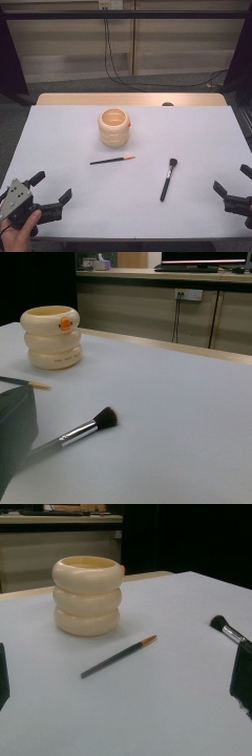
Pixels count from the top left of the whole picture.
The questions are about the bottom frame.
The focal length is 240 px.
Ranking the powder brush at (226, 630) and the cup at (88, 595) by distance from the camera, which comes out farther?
the powder brush
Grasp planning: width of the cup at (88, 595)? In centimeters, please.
9.8 centimeters
